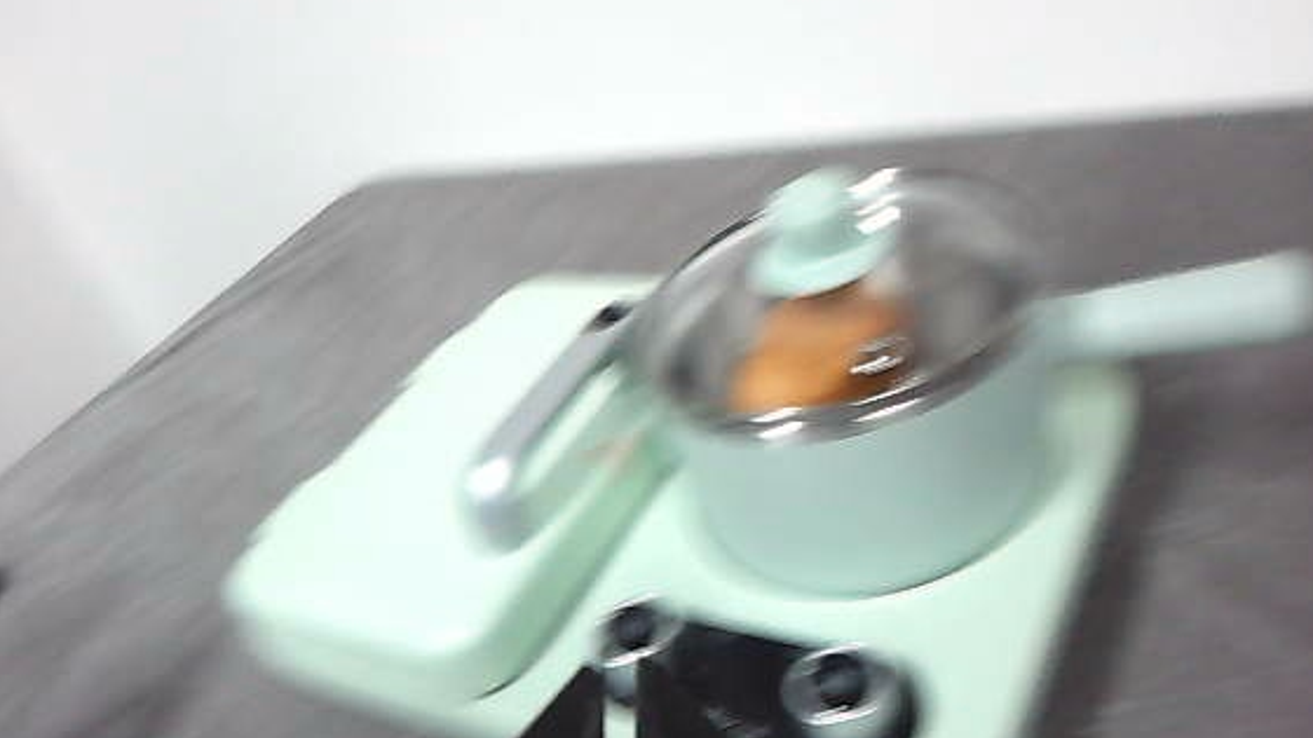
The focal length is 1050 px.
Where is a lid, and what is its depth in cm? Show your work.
Pixel: (847, 308)
Edges: (650, 379), (1029, 222)
Size in pixels = √((1029 - 650)² + (379 - 222)²) = 410 px
Actual size ≈ 15.3 cm
Depth = focal length × actual size / size in pixels = 1050 × 15.3 / 410 = 39.2 cm
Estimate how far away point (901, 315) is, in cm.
38.2
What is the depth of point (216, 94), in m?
1.161
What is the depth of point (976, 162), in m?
0.731
